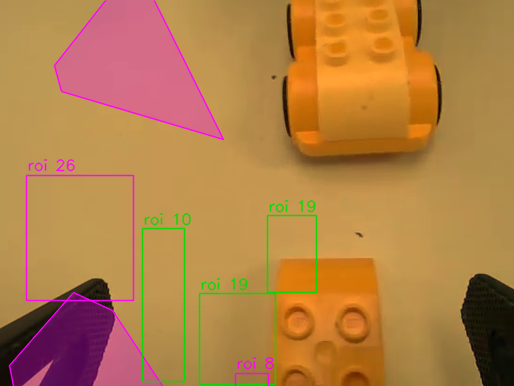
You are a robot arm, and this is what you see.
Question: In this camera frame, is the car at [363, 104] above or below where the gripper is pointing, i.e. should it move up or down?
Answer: Up.

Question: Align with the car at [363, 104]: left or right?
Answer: Right.

